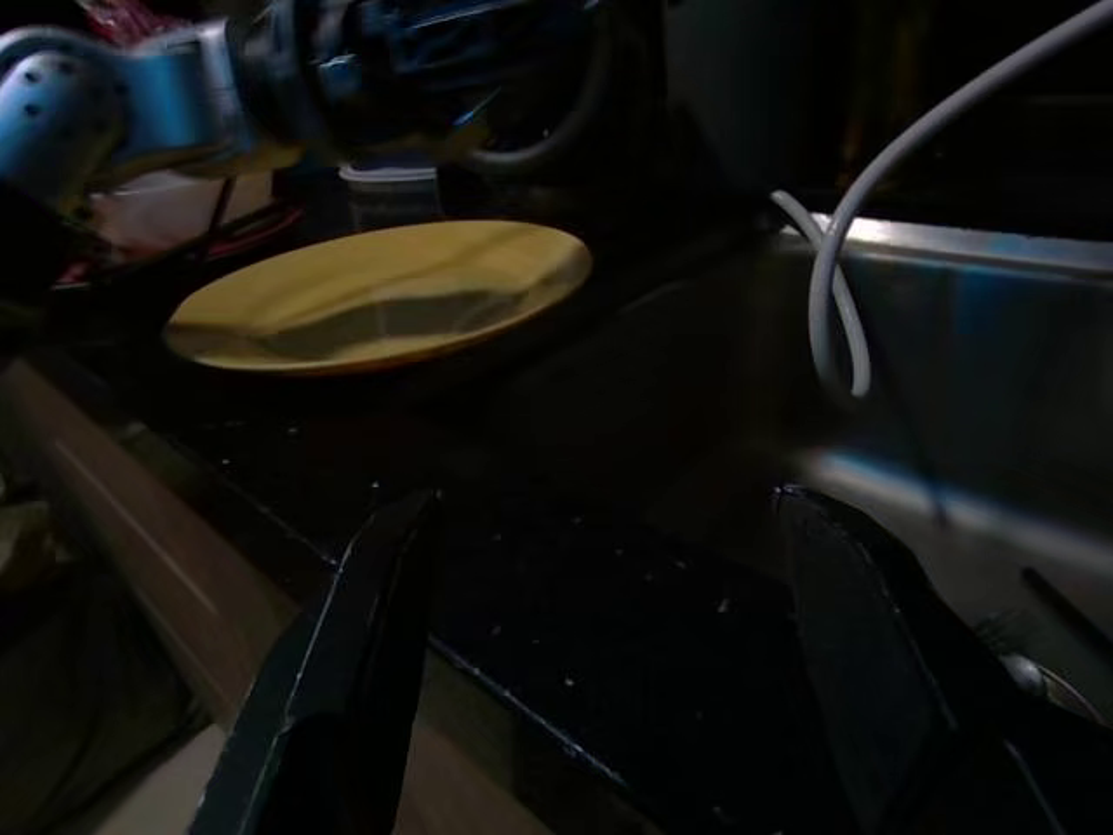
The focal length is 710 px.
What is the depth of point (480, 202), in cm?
51.1
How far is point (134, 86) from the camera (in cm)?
28.4
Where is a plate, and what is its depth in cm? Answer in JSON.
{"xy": [383, 294], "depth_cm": 41.4}
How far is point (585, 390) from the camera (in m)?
0.43
